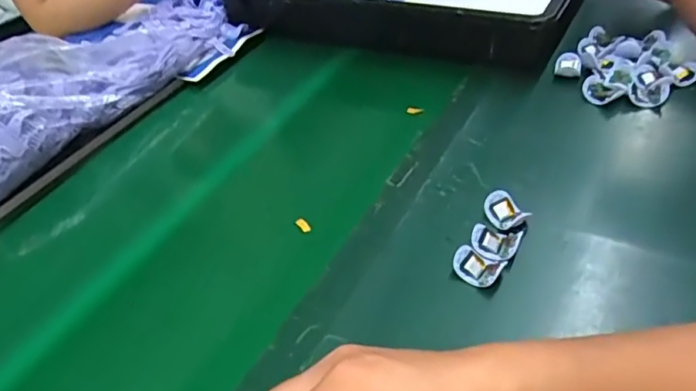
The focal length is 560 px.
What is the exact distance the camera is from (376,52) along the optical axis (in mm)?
857

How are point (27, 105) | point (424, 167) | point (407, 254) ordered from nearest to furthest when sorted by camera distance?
point (407, 254)
point (424, 167)
point (27, 105)

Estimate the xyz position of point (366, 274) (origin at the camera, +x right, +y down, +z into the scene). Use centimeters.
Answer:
(1.7, 7.1, 49.4)

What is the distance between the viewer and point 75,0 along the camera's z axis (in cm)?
99.7

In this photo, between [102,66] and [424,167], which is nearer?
[424,167]

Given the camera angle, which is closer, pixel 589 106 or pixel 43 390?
pixel 43 390

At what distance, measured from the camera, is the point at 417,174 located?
0.600 meters

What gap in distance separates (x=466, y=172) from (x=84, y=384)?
0.420 meters

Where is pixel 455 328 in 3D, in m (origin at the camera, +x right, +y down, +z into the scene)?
(0.090, 0.112, 0.466)

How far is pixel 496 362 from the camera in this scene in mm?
307

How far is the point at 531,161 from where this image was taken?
2.008ft

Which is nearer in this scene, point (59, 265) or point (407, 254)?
point (407, 254)

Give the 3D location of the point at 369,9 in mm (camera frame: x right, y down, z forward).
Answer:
(30, -257, 769)

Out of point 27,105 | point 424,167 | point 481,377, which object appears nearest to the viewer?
point 481,377

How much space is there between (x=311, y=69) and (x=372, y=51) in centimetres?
14.9

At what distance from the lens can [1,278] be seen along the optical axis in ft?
2.143

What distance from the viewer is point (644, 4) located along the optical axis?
80.8 cm

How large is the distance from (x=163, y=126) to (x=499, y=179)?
518 millimetres

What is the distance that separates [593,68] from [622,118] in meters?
0.088

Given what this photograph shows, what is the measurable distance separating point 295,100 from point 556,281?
0.705m

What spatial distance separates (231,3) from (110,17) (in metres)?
0.269

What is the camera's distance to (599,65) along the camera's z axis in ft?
2.276

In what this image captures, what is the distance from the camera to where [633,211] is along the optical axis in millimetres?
544
